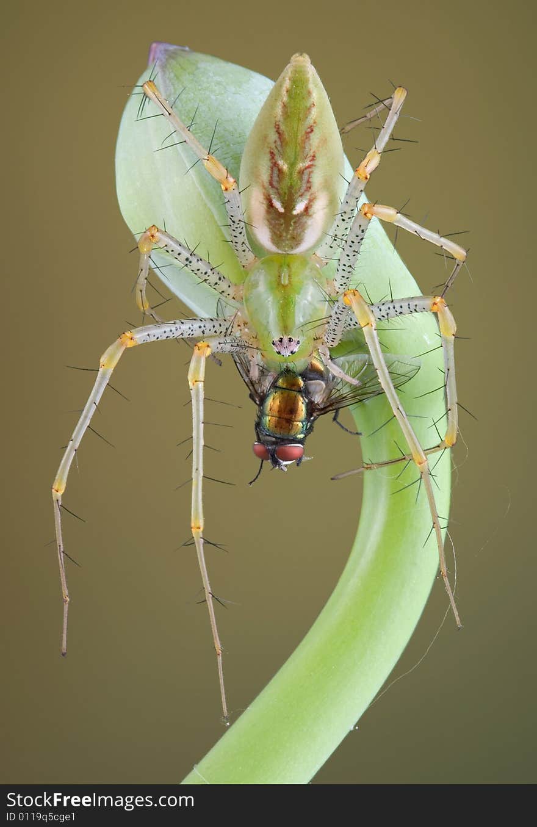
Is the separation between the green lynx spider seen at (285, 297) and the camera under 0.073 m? No.
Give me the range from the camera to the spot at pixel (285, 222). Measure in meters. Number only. 0.093
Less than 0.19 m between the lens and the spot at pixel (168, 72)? Yes.
